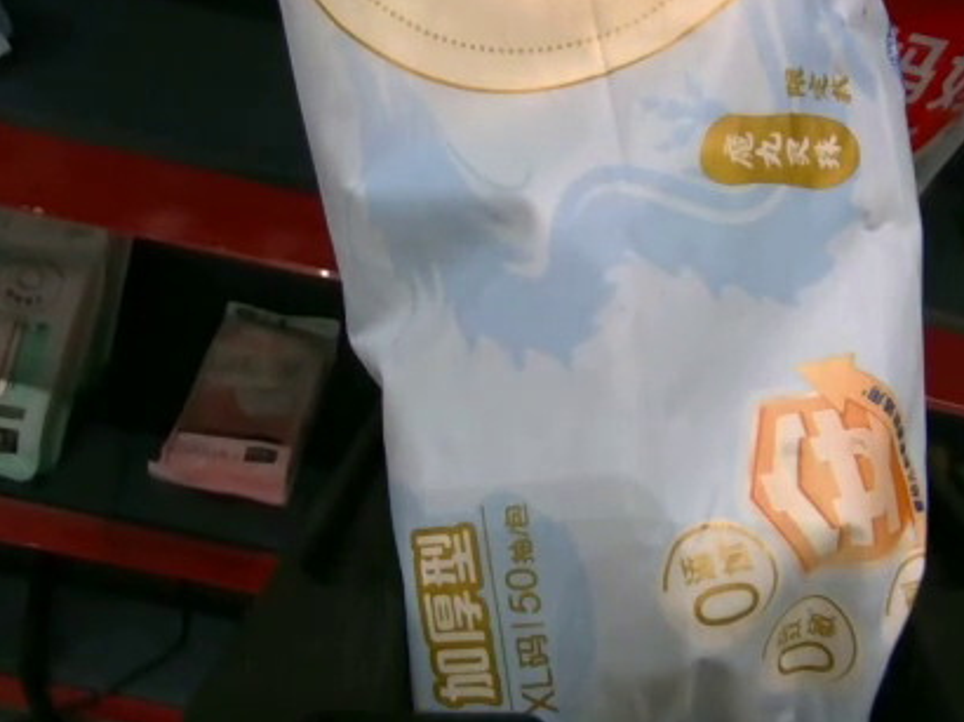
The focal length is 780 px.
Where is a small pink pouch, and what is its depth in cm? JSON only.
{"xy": [233, 443], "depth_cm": 73.3}
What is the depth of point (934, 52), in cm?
32.6
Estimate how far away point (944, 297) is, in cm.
38.9
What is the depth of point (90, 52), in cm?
41.4
